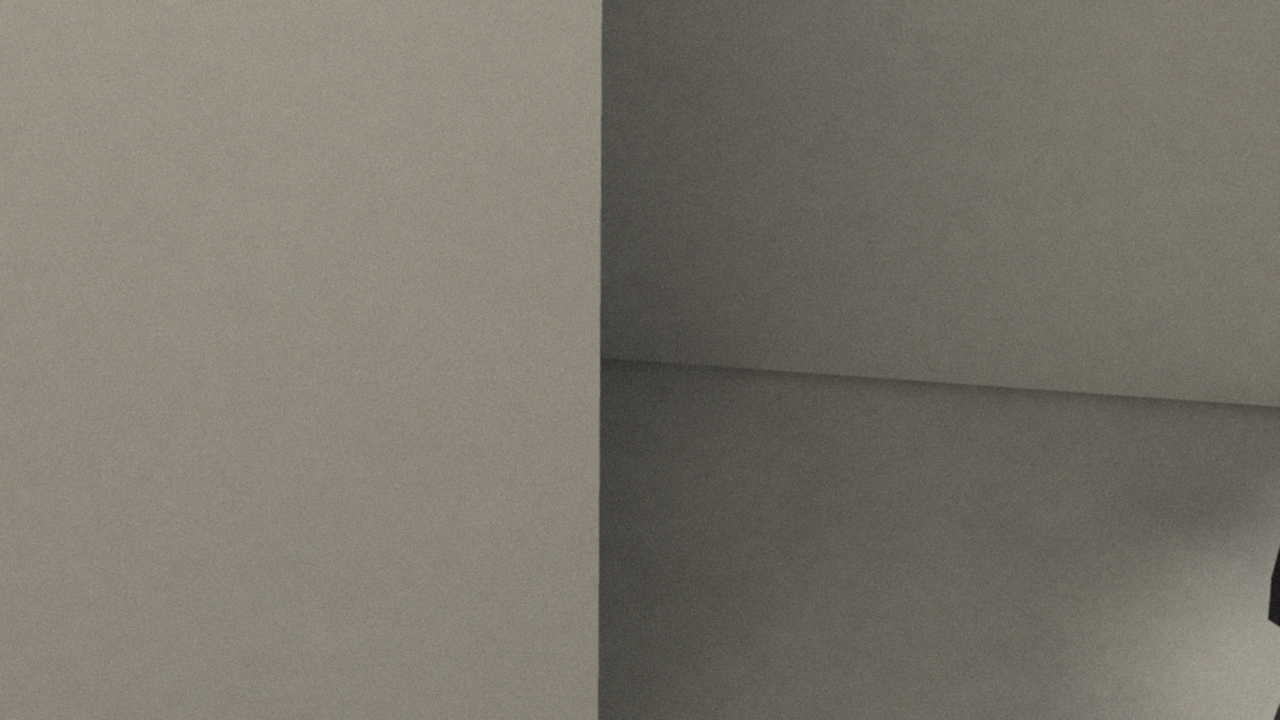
In the comparison between pixel column 393, row 157 and pixel column 1124, row 230, the closer to the camera is pixel column 393, row 157.
Straight-line distance, pixel column 522, row 352 to pixel column 393, row 157: 0.1 metres.
The picture puts pixel column 33, row 630 at a depth of 1.3 metres.
Pixel column 1124, row 230 and pixel column 474, row 473 are 0.4 metres apart.
Pixel column 474, row 473 sits 1.2 metres from the camera.
